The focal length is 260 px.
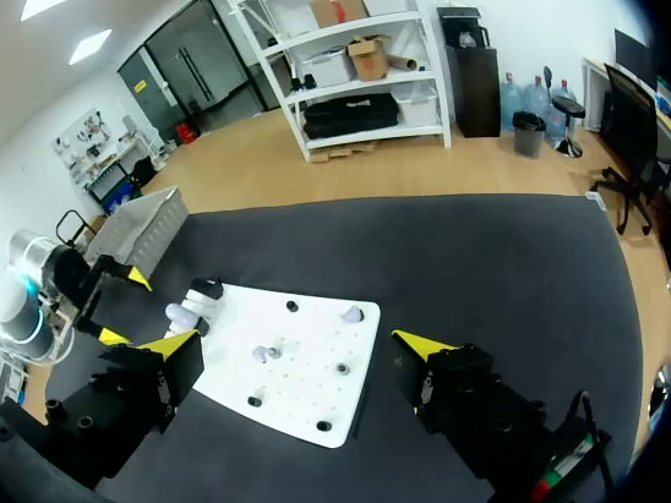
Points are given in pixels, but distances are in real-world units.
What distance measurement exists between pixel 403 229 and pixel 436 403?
0.952 feet

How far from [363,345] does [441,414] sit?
7.50 inches

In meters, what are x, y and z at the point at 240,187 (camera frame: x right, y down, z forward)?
(-0.829, -0.566, 2.134)

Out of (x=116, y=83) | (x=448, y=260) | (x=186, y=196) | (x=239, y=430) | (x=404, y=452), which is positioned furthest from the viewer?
(x=116, y=83)

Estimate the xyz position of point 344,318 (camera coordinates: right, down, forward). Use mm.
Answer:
(11, 73, 275)

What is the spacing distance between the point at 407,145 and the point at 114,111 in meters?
4.763

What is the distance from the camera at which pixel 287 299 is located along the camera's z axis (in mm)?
316

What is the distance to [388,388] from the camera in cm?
22.2

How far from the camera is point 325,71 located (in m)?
1.431

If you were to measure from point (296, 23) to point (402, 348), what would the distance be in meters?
2.133

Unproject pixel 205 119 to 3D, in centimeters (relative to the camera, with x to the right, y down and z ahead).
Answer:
(-230.1, -242.4, 383.0)

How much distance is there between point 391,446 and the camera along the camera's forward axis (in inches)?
7.22

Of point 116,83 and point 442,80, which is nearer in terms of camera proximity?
point 442,80

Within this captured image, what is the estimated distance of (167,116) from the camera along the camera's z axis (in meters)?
3.662

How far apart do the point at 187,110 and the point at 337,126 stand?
3583 mm

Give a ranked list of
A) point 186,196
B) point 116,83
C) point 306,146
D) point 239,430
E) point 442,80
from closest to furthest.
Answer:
point 239,430 → point 442,80 → point 306,146 → point 186,196 → point 116,83

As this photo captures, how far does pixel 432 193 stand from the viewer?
1.441m

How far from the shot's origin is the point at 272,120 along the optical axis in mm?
3120

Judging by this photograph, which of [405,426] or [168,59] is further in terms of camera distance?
[168,59]

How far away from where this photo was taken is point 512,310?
0.228m

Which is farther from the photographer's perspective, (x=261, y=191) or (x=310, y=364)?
(x=261, y=191)

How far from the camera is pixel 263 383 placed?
249 mm

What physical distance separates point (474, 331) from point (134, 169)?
16.307ft
